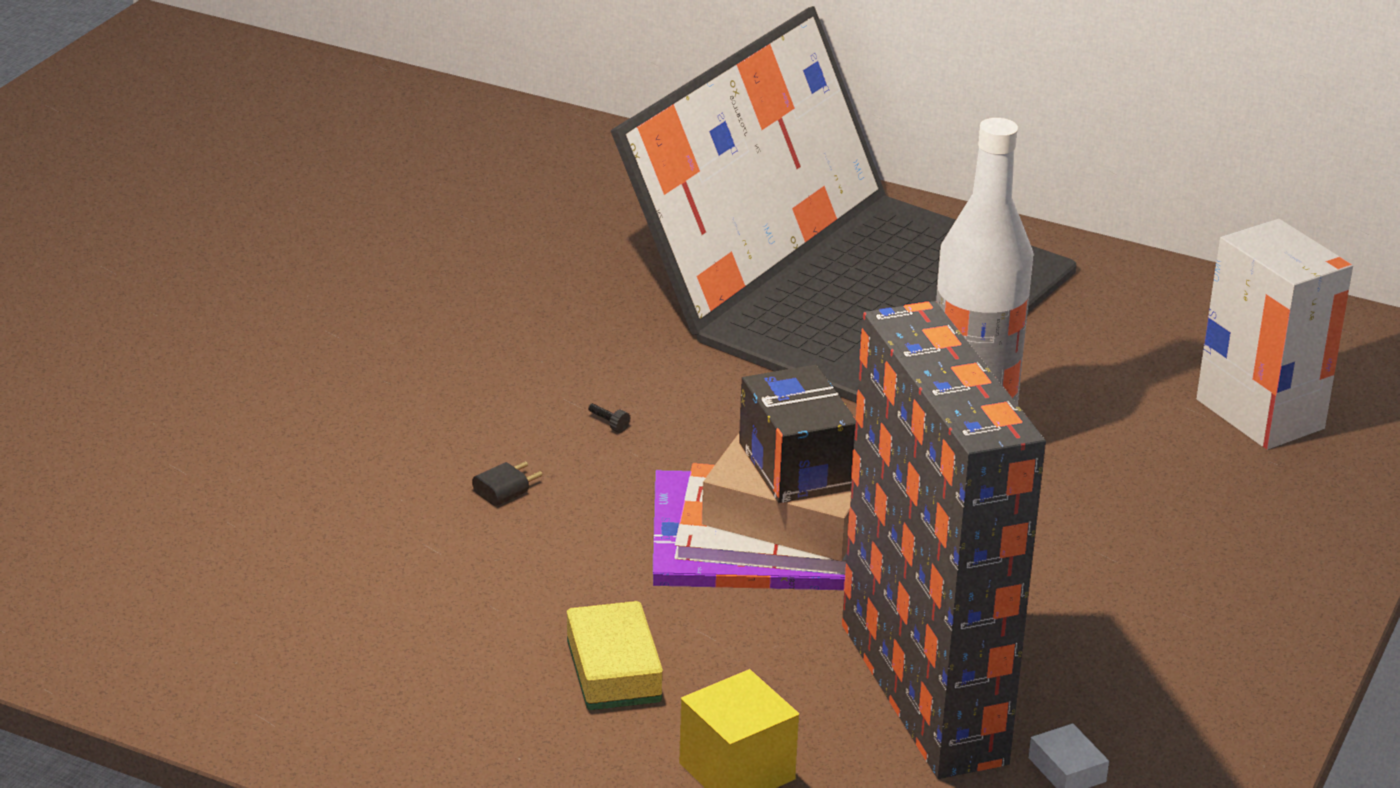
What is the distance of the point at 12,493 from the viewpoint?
91.26 inches

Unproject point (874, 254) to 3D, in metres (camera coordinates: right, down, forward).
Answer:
(0.165, -0.132, 2.665)

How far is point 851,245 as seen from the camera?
105.43 inches

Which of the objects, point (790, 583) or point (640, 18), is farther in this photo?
point (640, 18)

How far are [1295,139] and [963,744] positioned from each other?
82.5cm

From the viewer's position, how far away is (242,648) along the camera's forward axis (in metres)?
2.154

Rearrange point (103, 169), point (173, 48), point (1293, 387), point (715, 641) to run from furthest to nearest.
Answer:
1. point (173, 48)
2. point (103, 169)
3. point (1293, 387)
4. point (715, 641)

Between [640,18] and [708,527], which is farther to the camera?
[640,18]

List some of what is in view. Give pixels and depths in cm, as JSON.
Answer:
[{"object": "box", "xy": [940, 536], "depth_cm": 196.6}, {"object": "block", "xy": [1068, 758], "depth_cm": 204.1}]

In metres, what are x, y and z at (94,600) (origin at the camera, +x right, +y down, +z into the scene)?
(-0.471, 0.161, 2.199)

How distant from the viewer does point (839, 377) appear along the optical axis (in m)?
2.481

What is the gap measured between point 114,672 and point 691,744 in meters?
0.447

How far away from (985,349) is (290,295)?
0.669 m

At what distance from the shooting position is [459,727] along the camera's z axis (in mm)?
2082

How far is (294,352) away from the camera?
251.4 cm

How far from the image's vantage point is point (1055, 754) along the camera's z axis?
6.708 ft

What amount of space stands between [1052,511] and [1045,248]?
443mm

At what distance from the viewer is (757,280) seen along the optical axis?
2.608m
